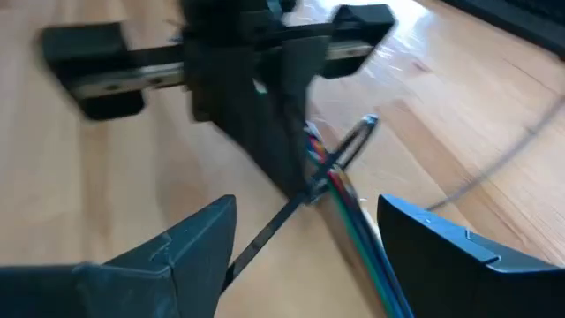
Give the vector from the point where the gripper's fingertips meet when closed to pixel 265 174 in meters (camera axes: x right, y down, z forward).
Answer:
(-0.020, -0.011, 0.037)

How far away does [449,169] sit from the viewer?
0.669 ft

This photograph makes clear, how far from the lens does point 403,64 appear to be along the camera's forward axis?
0.277m

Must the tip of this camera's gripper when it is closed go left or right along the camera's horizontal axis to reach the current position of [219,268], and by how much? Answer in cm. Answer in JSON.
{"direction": "left", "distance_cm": 2.9}

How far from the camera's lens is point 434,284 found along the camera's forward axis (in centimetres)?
7.2

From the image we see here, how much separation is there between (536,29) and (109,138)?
43.8cm

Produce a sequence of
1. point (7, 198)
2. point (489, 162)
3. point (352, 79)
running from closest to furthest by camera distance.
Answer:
point (7, 198) → point (489, 162) → point (352, 79)

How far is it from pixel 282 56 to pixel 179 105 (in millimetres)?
121

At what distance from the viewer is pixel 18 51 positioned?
10.11 inches

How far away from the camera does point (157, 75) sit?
14.0 centimetres

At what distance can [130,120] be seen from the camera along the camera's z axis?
21.5 centimetres

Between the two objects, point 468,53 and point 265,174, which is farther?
point 468,53

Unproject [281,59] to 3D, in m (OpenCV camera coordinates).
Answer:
(-0.001, -0.049, 0.140)

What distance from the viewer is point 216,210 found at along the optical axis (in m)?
0.086

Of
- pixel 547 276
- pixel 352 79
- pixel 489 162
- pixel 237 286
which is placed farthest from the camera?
pixel 352 79

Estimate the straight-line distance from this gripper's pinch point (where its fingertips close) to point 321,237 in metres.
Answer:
0.067

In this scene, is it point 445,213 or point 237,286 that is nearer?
point 237,286

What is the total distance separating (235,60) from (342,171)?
0.347 feet

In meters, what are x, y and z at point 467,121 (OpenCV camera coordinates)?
(0.152, -0.031, 0.234)

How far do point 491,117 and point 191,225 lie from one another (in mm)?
263

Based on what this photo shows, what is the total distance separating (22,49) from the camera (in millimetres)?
259

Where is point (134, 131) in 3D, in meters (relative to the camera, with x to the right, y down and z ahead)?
(-0.109, -0.021, 0.209)

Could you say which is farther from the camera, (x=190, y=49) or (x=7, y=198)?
(x=7, y=198)

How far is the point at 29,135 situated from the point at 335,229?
0.222 metres

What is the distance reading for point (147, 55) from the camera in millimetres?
139

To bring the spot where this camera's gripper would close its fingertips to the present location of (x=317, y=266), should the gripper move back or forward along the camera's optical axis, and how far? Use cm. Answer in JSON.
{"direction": "forward", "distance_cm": 5.0}

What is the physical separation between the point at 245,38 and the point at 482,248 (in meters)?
0.121
